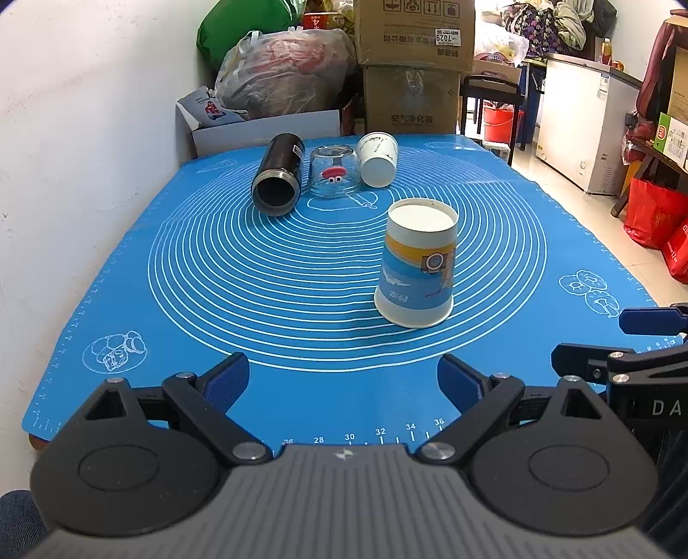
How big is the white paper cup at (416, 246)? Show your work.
Actual span ≈ 10.1 cm
Opposite edges: (411, 328), (419, 198)
Apparent span = √((419 - 411)² + (328 - 198)²) = 130 px
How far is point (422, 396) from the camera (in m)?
0.202
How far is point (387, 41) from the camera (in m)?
0.532
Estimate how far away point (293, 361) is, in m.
0.230
